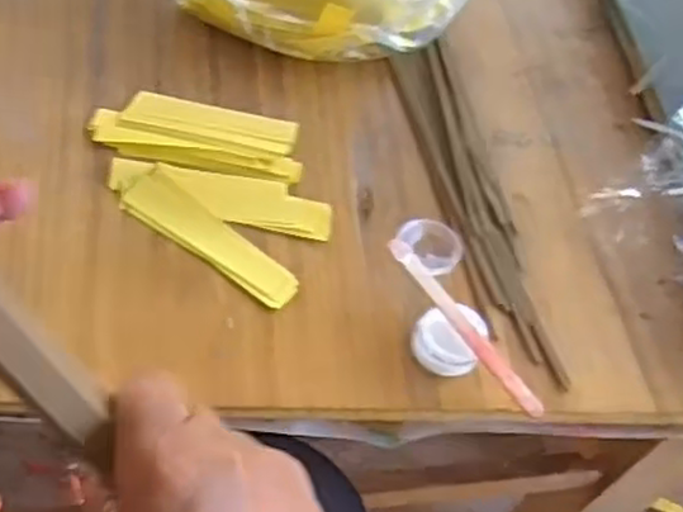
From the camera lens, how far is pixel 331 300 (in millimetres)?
506

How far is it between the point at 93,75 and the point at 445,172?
0.822 feet

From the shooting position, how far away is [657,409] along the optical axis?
0.511 m

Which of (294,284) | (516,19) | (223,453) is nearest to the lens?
(223,453)

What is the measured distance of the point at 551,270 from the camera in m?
0.550

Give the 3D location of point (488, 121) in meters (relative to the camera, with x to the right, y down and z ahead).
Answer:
(0.097, -0.094, 0.618)

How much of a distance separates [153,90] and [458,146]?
210 millimetres

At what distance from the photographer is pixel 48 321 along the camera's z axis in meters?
0.459

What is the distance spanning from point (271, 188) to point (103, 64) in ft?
0.532

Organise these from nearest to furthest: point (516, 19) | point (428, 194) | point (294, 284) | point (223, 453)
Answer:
point (223, 453) < point (294, 284) < point (428, 194) < point (516, 19)

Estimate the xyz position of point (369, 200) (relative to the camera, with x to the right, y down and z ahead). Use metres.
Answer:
(0.015, -0.035, 0.557)

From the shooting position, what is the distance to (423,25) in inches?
24.91

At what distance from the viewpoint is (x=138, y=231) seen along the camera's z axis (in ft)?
1.671

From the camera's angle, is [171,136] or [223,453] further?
[171,136]

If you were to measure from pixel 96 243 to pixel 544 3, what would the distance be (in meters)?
0.411

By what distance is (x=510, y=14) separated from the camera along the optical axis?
2.251 ft

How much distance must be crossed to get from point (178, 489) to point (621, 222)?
0.399 metres

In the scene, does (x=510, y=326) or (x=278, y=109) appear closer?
(x=510, y=326)

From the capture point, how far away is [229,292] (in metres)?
0.500

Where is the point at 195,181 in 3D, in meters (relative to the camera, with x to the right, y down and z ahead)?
(-0.093, -0.047, 0.534)

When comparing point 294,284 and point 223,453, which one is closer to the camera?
point 223,453

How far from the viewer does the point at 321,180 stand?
1.832 ft

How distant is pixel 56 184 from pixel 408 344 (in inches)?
9.25
